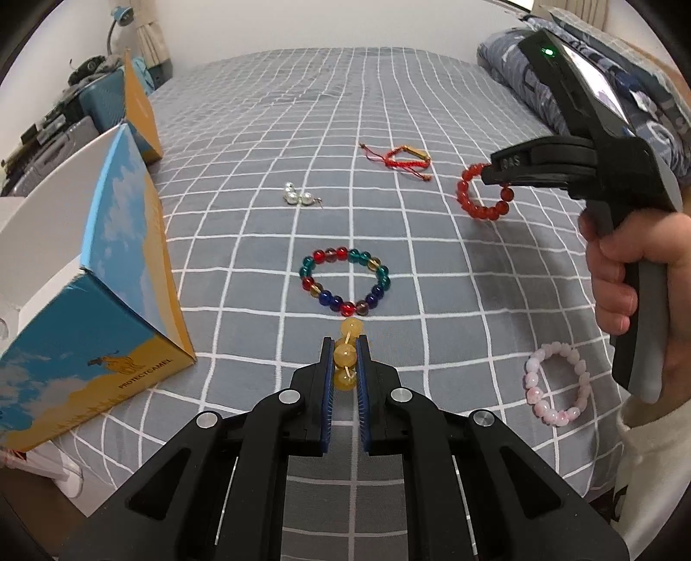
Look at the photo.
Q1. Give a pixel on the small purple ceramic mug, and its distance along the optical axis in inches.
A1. The camera can't see the small purple ceramic mug from here.

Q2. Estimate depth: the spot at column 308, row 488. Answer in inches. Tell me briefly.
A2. It's roughly 4.6 in from the lens.

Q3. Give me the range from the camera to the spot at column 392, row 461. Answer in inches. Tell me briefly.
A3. That's 4.9 in.

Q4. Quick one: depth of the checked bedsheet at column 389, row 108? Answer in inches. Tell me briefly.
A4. Roughly 18.1 in from the viewpoint.

